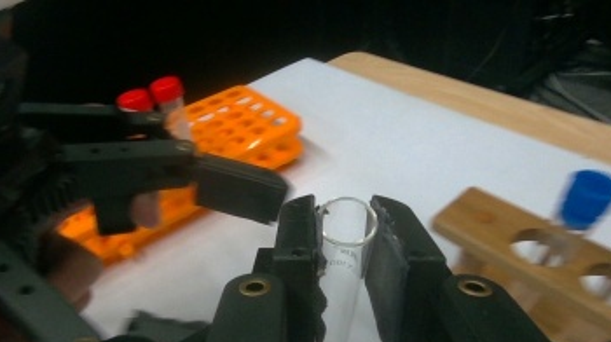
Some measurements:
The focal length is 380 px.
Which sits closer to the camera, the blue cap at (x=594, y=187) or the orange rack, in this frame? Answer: The blue cap, it seems.
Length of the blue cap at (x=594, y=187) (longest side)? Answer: I'd say 22 mm.
